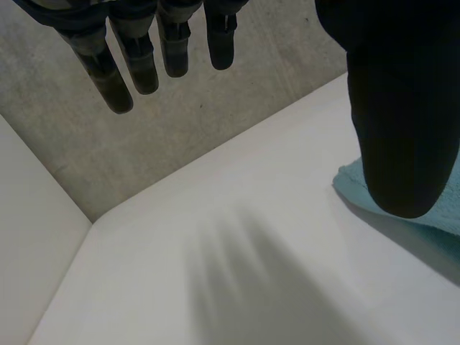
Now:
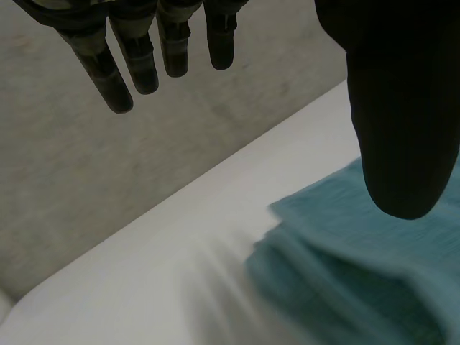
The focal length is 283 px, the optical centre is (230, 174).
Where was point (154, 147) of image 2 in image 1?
[220, 88]
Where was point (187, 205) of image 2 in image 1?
[252, 145]
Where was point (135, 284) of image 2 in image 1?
[208, 207]
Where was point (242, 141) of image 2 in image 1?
[307, 88]
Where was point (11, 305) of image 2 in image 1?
[91, 223]
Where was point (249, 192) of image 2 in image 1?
[321, 132]
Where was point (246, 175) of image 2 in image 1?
[315, 118]
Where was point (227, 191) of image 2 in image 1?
[295, 132]
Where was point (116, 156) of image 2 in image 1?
[183, 94]
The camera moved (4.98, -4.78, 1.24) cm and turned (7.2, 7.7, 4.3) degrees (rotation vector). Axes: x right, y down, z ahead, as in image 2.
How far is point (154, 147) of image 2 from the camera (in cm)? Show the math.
Same point in image 1: (220, 88)
Lens distortion: small
Without the rotation = (220, 88) rotated by (-7.2, -7.7, -4.3) degrees = (177, 127)
Parallax in x = 177 - 154 = 23 px
Pixels from centre = 177 - 230 = -53 px
Depth = (focal length × move right - pixels from centre × move ahead) / parallax = (283 × 4.98 - (-53) × 1.24) / 23 = (1409.34 - (-65.72)) / 23 = 1475.06 / 23 = 64.1 cm
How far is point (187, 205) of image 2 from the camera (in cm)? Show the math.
Same point in image 1: (252, 145)
Lens distortion: small
Without the rotation = (252, 145) rotated by (-7.2, -7.7, -4.3) degrees = (213, 181)
Parallax in x = 213 - 187 = 26 px
Pixels from centre = 213 - 230 = -17 px
Depth = (focal length × move right - pixels from centre × move ahead) / parallax = (283 × 4.98 - (-17) × 1.24) / 26 = (1409.34 - (-21.08)) / 26 = 1430.42 / 26 = 55.0 cm
